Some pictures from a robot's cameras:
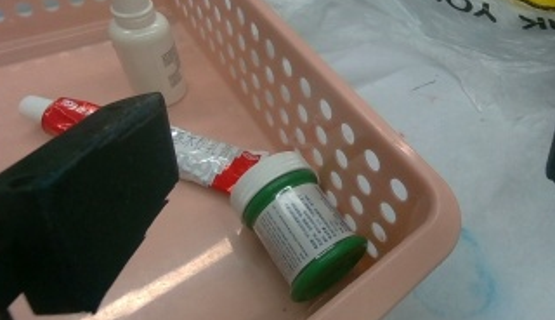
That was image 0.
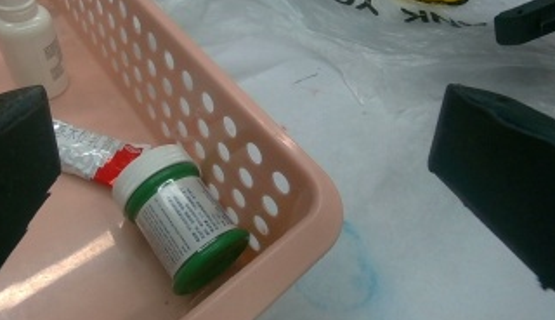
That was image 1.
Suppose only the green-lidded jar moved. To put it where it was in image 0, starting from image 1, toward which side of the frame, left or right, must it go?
right
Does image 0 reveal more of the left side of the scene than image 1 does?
yes
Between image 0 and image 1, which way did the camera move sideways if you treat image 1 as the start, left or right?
left
